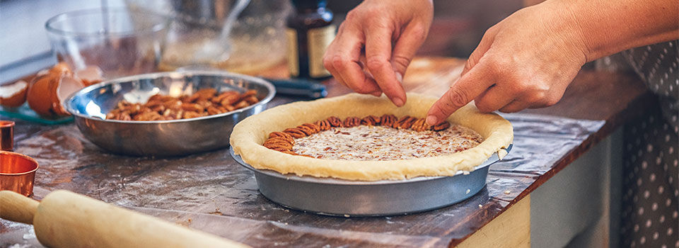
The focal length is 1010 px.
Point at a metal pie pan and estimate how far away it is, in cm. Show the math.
Pixel: (369, 191)
Edges: (261, 191), (484, 185)
Span in pixels = √((484 − 261)² + (191 − 185)²) = 223 px
Physical span ≈ 18.6 cm
Distance = focal length × physical span / span in pixels = 1010 × 18.6 / 223 = 84.2 cm
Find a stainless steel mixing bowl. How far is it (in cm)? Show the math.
Pixel: (161, 130)
Edges: (76, 120), (274, 94)
Span in pixels = √((274 − 76)² + (120 − 94)²) = 200 px
Physical span ≈ 19.9 cm
Distance = focal length × physical span / span in pixels = 1010 × 19.9 / 200 = 100.5 cm
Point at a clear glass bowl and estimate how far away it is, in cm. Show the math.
Pixel: (109, 40)
Edges: (47, 35), (163, 43)
Span in pixels = √((163 − 47)² + (43 − 35)²) = 116 px
Physical span ≈ 15.0 cm
Distance = focal length × physical span / span in pixels = 1010 × 15.0 / 116 = 130.6 cm
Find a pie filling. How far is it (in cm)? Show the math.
Pixel: (373, 138)
Edges: (263, 144), (482, 138)
Span in pixels = √((482 − 263)² + (144 − 138)²) = 219 px
Physical span ≈ 20.5 cm
Distance = focal length × physical span / span in pixels = 1010 × 20.5 / 219 = 94.5 cm
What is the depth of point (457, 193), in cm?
85.9
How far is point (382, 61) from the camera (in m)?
0.994
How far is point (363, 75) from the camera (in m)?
1.011
